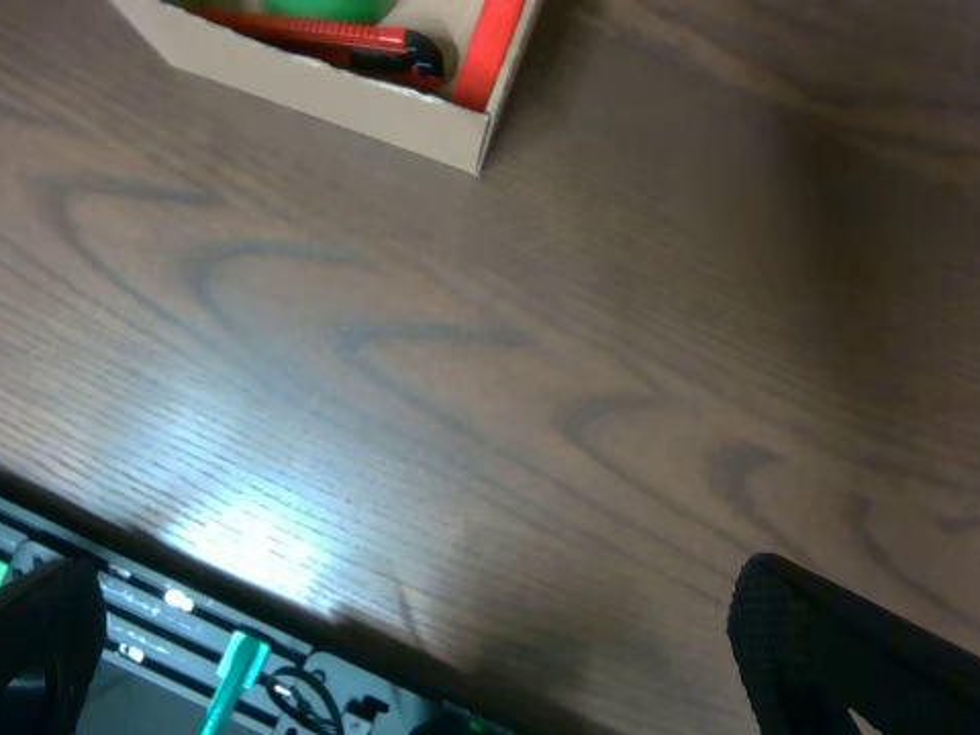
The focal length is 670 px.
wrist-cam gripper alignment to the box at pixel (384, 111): Left 0.6 inches and up 2.0 inches.
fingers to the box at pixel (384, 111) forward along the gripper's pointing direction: 10.5 inches.
